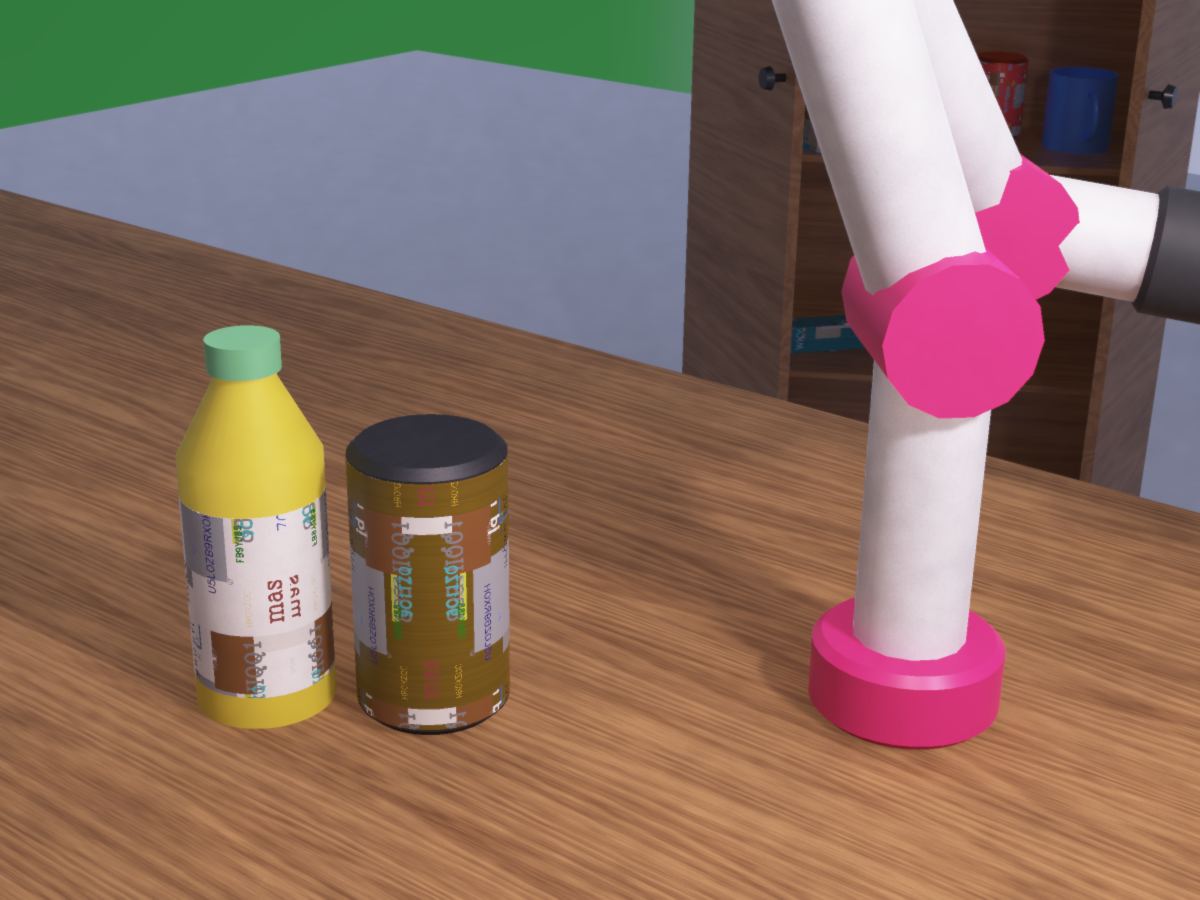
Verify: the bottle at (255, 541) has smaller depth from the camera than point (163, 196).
Yes
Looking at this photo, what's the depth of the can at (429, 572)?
Approximately 68.7 centimeters.
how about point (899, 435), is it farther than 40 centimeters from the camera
Yes
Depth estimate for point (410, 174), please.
It's about 472.2 centimeters away.
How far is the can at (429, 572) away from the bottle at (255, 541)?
Estimated: 7.1 centimeters.
